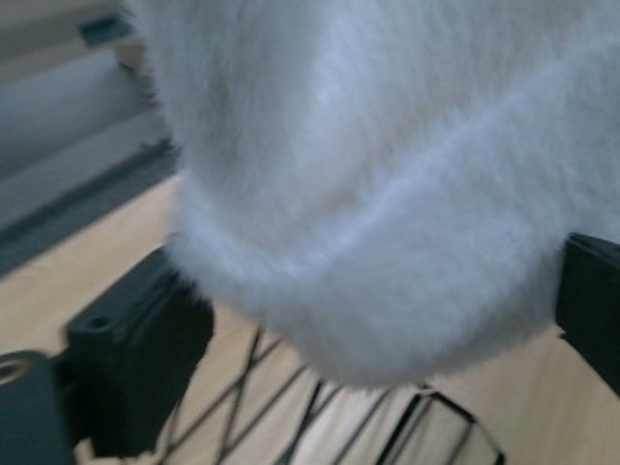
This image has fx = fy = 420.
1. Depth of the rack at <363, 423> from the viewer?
Its depth is about 30.1 centimetres.
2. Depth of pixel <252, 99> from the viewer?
Its depth is about 8.9 centimetres.
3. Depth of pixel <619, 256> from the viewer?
Its depth is about 7.7 centimetres.
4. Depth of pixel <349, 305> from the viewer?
Its depth is about 8.6 centimetres.
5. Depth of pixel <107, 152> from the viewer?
Its depth is about 147.0 centimetres.
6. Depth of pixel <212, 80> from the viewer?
Its depth is about 8.4 centimetres.
